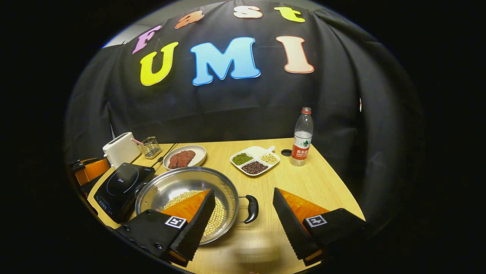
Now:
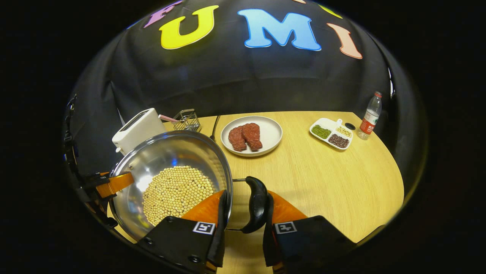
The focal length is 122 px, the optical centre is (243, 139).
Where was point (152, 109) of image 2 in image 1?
[130, 133]
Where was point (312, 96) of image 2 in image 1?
[253, 125]
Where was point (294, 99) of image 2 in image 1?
[235, 129]
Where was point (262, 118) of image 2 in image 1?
[199, 147]
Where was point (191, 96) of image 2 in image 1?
[159, 126]
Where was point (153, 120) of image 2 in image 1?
[129, 141]
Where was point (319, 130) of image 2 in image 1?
[241, 158]
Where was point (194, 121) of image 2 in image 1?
[155, 146]
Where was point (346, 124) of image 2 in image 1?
[284, 150]
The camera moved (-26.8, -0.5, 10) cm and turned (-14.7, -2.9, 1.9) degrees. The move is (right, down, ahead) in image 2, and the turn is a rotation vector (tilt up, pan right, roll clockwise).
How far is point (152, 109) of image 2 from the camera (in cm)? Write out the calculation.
Same point in image 1: (130, 133)
Lens distortion: too large to triangulate
Estimated depth ≈ 38.2 cm
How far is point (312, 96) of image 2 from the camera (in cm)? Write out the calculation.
Same point in image 1: (253, 125)
Lens distortion: too large to triangulate
Estimated depth ≈ 50.7 cm
